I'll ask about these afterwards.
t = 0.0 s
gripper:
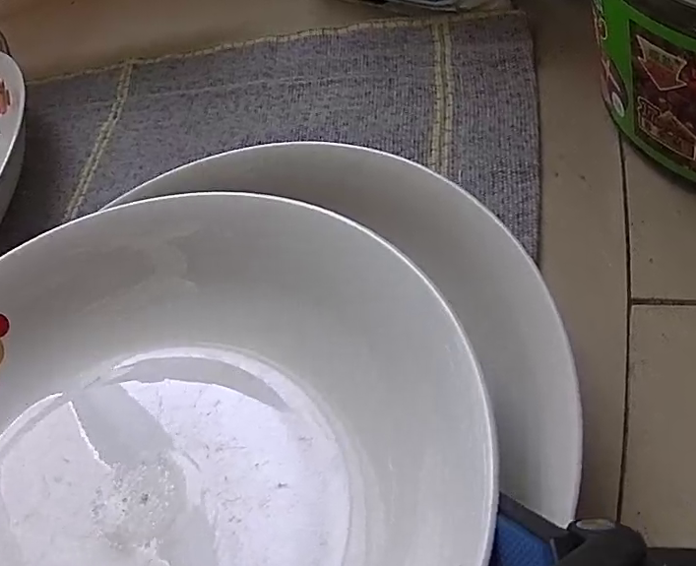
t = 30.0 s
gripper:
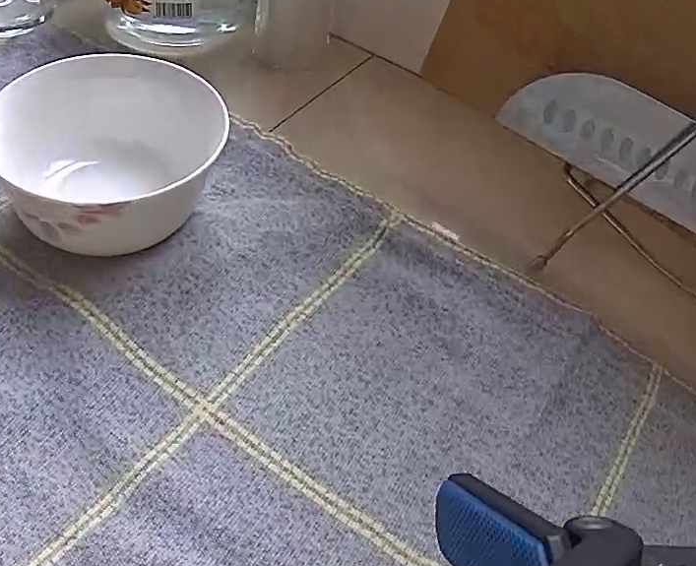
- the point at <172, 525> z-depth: 239 millimetres
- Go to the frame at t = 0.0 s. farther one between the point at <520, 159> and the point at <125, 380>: the point at <520, 159>
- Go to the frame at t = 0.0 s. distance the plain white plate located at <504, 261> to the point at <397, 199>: 34 millimetres
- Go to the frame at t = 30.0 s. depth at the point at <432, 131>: 429 millimetres
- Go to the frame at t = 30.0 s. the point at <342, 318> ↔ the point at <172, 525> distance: 119 millimetres
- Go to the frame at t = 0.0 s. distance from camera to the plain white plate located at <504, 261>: 153 millimetres
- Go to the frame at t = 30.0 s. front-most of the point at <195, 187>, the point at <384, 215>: the point at <195, 187>
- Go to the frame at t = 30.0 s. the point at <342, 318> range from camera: 317 millimetres
